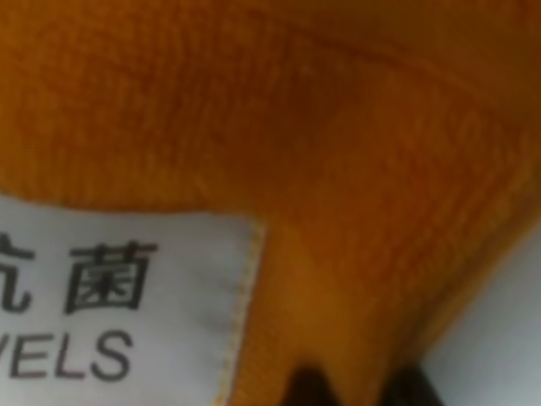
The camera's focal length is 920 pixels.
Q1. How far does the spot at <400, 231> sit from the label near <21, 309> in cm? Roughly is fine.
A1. 4cm

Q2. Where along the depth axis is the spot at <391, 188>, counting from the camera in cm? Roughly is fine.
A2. 9cm

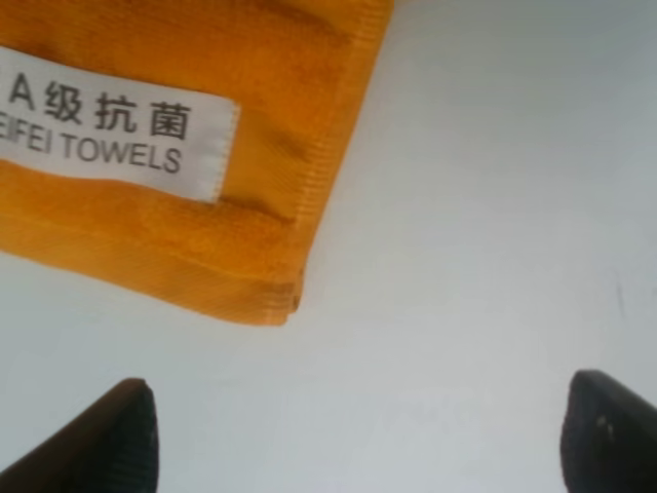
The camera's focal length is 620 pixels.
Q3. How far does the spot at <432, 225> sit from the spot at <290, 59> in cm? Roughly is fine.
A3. 6cm

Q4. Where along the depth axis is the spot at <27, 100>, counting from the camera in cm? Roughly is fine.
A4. 15cm

